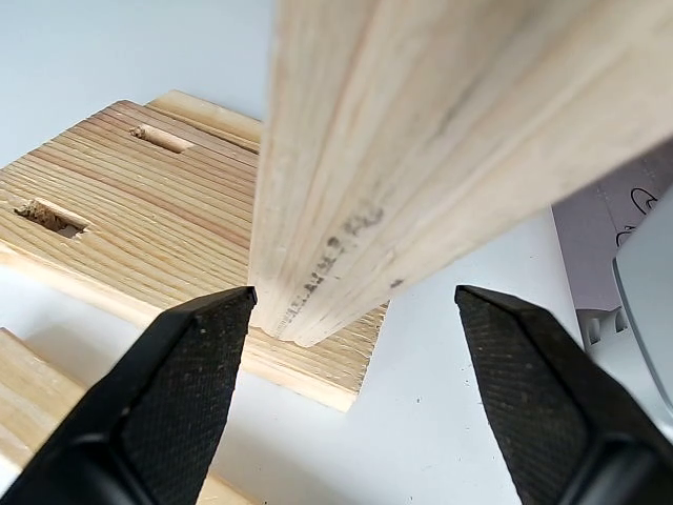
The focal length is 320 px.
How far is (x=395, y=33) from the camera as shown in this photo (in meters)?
0.041

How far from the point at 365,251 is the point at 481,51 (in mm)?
45

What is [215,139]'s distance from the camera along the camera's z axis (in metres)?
0.237

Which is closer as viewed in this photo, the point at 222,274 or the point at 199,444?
the point at 199,444

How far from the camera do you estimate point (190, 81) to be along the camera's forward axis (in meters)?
0.313

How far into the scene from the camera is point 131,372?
0.182ft

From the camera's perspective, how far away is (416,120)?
0.049m

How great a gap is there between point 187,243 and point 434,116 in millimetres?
170

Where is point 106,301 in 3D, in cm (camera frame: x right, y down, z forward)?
(-12.3, 1.4, 16.4)

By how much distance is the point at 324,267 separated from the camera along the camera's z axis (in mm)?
88

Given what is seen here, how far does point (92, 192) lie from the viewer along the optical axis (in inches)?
7.32

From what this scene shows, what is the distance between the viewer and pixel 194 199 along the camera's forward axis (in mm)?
201

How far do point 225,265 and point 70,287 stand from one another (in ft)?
0.254

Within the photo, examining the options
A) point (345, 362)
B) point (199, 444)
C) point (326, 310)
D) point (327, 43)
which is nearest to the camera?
point (327, 43)

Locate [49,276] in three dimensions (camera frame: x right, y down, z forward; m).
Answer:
(-0.154, 0.002, 0.166)

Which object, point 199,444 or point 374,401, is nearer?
point 199,444

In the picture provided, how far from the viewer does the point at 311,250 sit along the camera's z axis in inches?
3.33

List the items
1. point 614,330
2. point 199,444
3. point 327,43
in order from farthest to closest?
1. point 614,330
2. point 199,444
3. point 327,43

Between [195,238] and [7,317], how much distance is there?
0.098 meters

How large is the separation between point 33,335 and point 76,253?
4.6 centimetres

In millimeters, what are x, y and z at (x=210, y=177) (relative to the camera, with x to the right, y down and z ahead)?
(-92, -65, 215)

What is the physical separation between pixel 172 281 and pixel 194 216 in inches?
1.84
